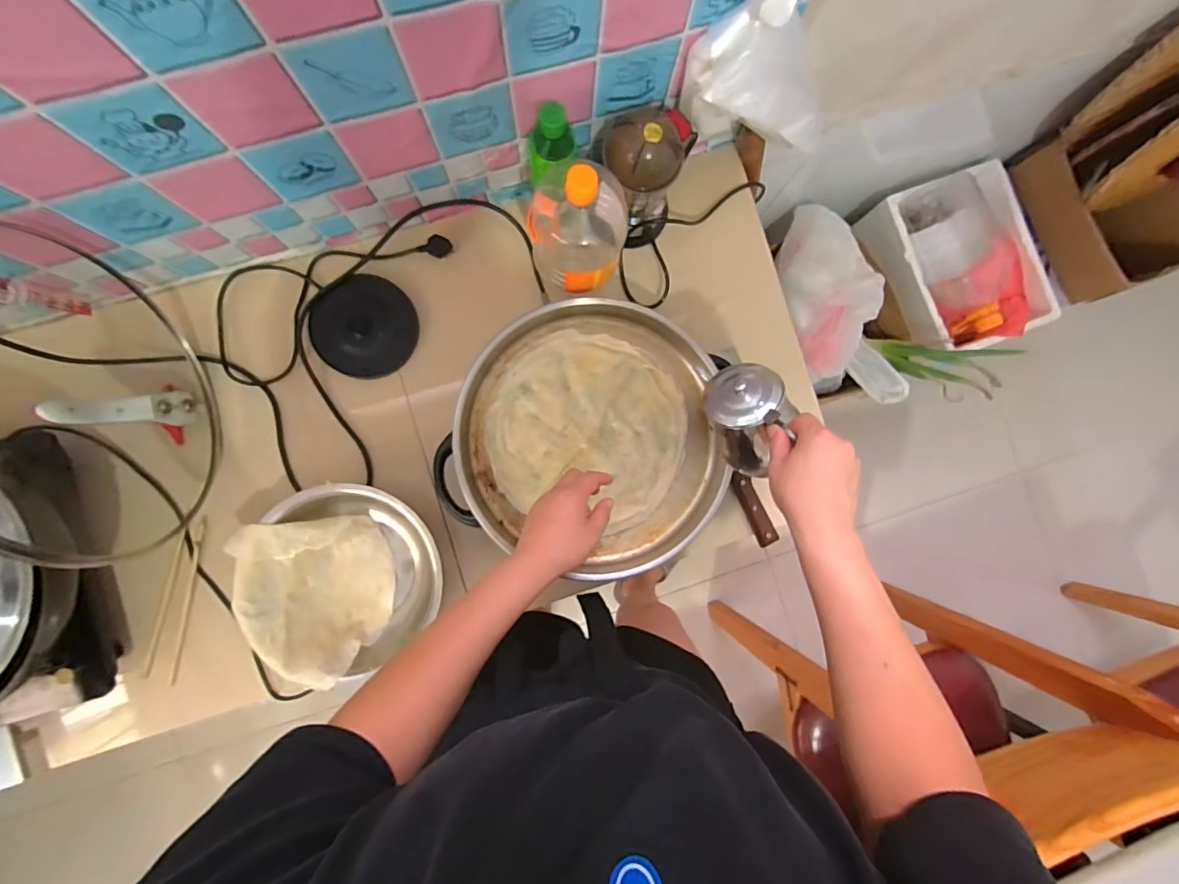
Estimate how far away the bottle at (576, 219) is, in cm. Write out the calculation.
Edge pixels: (576, 160), (576, 293)
Real span: about 16.7 cm
Span in pixels = 293 - 160 = 133 px
Focal length: about 500 px
Depth = focal length * real span / span in pixels = 500 * 16.7 / 133 = 62.8 cm
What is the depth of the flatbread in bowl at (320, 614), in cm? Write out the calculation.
Edge pixels: (314, 519), (314, 690)
Real span: about 23.4 cm
Span in pixels = 690 - 519 = 171 px
Depth = focal length * real span / span in pixels = 500 * 23.4 / 171 = 68.4 cm
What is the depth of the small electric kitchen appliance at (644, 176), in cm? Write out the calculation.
Edge pixels: (642, 106), (642, 246)
Real span: about 19.1 cm
Span in pixels = 246 - 106 = 140 px
Depth = focal length * real span / span in pixels = 500 * 19.1 / 140 = 68.2 cm
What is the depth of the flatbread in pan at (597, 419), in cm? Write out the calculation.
Edge pixels: (607, 335), (608, 536)
Real span: about 27.5 cm
Span in pixels = sqrt((608 - 607)^2 + (536 - 335)^2) = 201 px
Depth = focal length * real span / span in pixels = 500 * 27.5 / 201 = 68.4 cm
